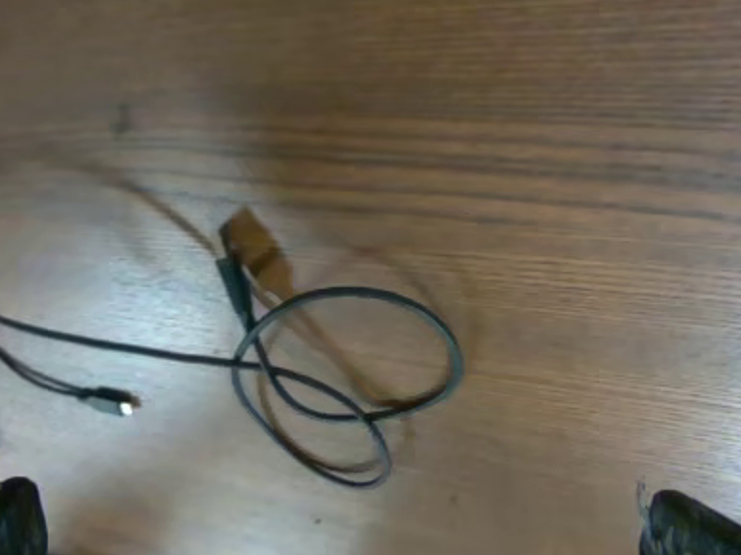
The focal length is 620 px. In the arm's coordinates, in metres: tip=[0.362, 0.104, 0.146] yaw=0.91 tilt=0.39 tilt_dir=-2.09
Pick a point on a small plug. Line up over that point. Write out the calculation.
Small plug: at (113, 402)
Going straight down, the gripper lands at: (513, 203)
Gap right in the image ≈ -0.216 m
Gap up in the image ≈ -0.156 m
Image right, in the arm's axes = (cos(yaw), sin(yaw)) = (cos(0.91), sin(0.91)) = (0.614, 0.790)
Image up, in the arm's axes = (-sin(yaw), cos(yaw)) = (-0.790, 0.614)
Move = gap right × image right + gap up × image up = -0.216 × (0.614, 0.790) + (-0.156) × (-0.790, 0.614) = (-0.009, -0.266) m
Goal = tip + move = (0.362, 0.104) + (-0.009, -0.266) = (0.353, -0.162) m
Distance to move = √((-0.009)² + (-0.266)²) = 0.266 m
Lined up before moving (within 0.02 m)? 0.266 ≥ 0.02, so no
